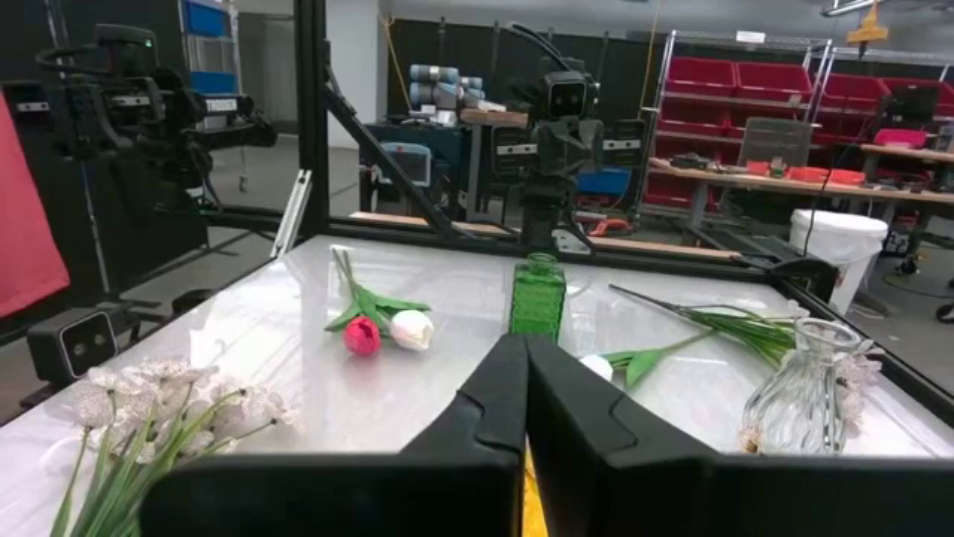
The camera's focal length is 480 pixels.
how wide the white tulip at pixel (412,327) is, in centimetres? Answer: Roughly 4.2 cm.
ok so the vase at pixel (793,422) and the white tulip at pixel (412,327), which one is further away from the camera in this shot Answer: Farther: the white tulip
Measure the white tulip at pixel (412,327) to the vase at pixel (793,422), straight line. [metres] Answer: Roughly 0.305 m in a straight line.
